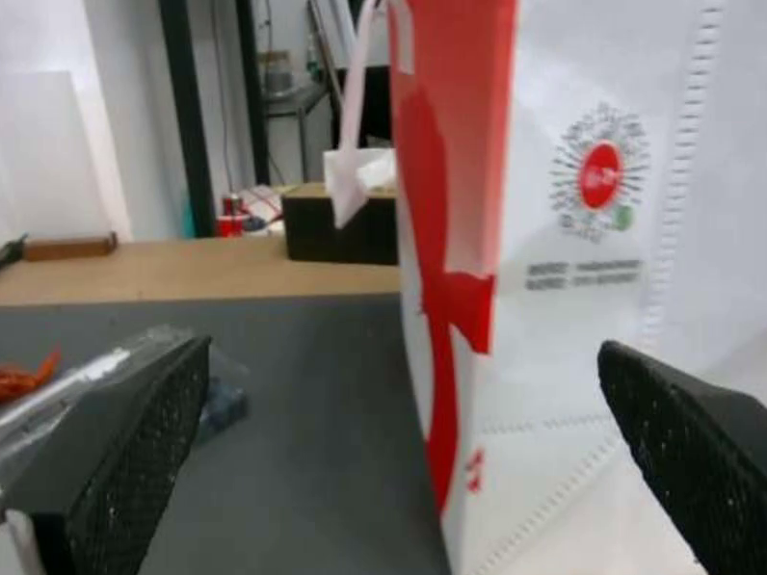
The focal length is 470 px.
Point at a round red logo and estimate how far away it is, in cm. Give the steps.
Location: (600, 171)
Edges: (578, 175), (621, 175)
Apparent span = 621 - 578 = 43 px
True span: about 1.9 cm
Distance from the camera = focal length * true span / apparent span = 470 * 1.9 / 43 = 20.8 cm
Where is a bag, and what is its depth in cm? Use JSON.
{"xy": [610, 144], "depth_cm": 19.7}
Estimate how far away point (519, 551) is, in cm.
26.4
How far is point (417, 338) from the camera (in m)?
0.339
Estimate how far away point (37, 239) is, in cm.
83.8
